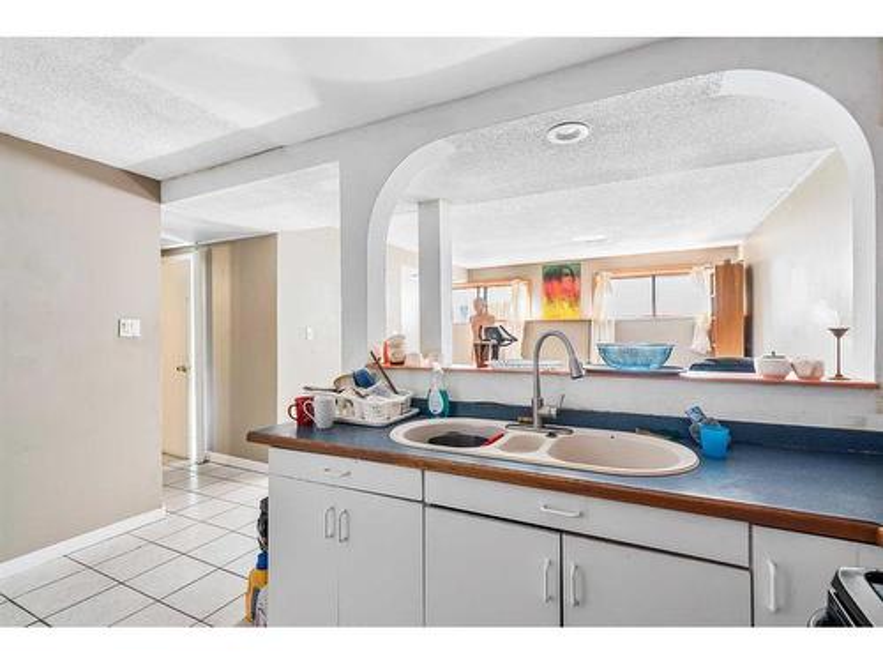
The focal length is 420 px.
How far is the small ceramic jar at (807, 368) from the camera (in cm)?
138.7
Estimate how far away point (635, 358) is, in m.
1.682
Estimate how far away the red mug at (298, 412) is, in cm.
178.4
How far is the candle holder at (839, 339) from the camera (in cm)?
140.6
